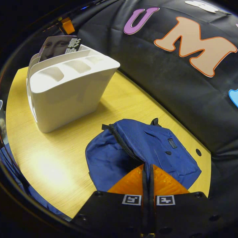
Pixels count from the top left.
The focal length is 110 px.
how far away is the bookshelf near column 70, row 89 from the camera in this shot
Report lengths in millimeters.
Approximately 223 mm

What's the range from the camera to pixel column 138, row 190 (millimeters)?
Approximately 74 mm

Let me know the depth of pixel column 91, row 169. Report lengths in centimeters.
Approximately 22 cm

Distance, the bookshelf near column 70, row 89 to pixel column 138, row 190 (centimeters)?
Approximately 25 cm

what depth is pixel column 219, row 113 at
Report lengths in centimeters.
Approximately 40 cm

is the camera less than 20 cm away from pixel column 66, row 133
No

